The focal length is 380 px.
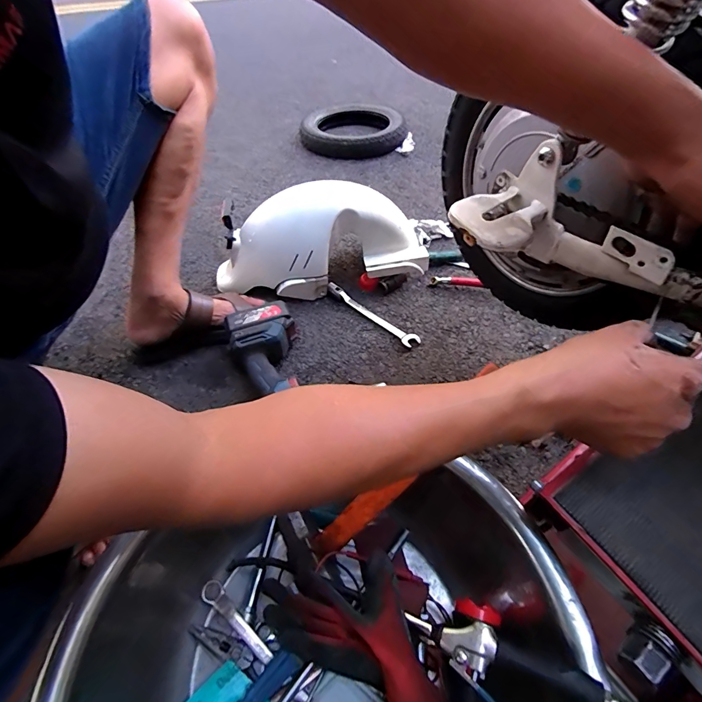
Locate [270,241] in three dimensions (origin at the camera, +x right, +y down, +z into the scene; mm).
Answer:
(-155, -211, 727)

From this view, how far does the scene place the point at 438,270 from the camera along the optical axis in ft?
2.706

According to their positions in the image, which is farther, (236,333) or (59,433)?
(236,333)

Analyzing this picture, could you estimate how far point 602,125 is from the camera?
0.267m

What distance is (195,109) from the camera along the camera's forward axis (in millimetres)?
536

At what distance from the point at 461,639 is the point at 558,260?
37.0cm

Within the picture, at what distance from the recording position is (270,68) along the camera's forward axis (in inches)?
60.33

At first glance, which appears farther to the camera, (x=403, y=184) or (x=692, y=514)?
(x=403, y=184)

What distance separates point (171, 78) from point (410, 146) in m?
0.856

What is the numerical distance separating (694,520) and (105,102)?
74.7cm

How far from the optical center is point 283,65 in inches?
61.48

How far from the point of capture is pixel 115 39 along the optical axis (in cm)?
46.6

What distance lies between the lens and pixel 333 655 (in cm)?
36.0

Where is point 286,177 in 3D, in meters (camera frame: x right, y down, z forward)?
(-0.190, -0.514, 1.117)

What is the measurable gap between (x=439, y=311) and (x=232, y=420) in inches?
22.06

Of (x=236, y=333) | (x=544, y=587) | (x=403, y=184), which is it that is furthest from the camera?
(x=403, y=184)

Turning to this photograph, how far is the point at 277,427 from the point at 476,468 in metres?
0.241

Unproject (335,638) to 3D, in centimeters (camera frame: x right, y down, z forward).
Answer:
(-1.4, 27.0, 35.5)

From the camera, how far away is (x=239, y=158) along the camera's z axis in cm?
122.4

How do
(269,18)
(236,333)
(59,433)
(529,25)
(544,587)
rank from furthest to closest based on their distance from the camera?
1. (269,18)
2. (236,333)
3. (544,587)
4. (529,25)
5. (59,433)

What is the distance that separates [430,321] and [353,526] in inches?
16.82

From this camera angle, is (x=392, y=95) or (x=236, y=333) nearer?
(x=236, y=333)

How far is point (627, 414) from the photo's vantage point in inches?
9.64
